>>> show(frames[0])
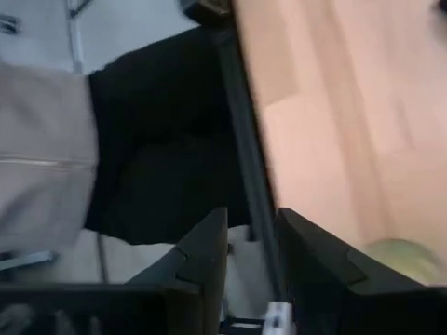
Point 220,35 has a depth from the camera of 32 cm.
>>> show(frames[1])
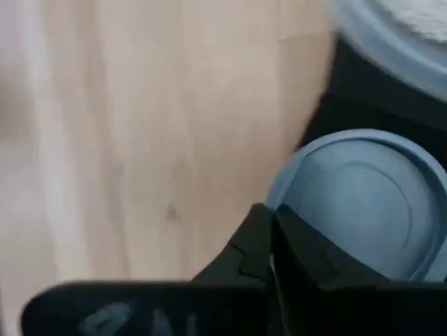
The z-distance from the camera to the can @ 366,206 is 11 cm.
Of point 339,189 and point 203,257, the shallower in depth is point 339,189.
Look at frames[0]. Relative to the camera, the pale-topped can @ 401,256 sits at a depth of 22 cm.
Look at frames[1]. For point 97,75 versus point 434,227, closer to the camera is point 434,227.
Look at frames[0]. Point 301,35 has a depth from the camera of 28 cm.
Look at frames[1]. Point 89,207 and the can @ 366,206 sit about 15 cm from each other.
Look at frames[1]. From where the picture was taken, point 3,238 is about 20 cm away.
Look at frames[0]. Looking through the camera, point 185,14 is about 30 cm away.
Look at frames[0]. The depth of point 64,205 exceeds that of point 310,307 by 45 cm.
